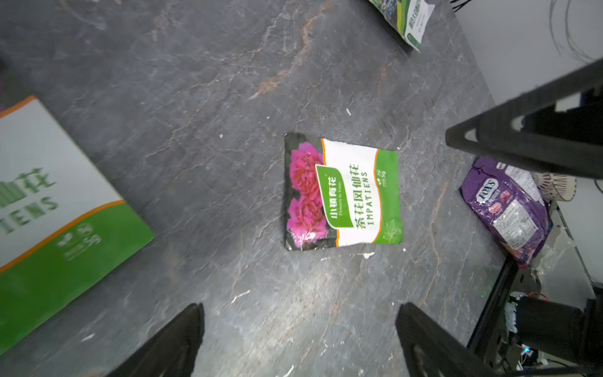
**Printed on a clear overhead transparency and flipped over, which side of the red-pink flower-field packet seen at (x=342, y=200) would the purple snack pouch show up on, right or left?**
Left.

**Which edge of the photo, right or left, is the purple snack pouch farther from?**
Left.

**Starting at the camera, which would the arm touch after the shorter straight move, the red-pink flower-field packet seen at (x=342, y=200) or the purple snack pouch?**
The red-pink flower-field packet.

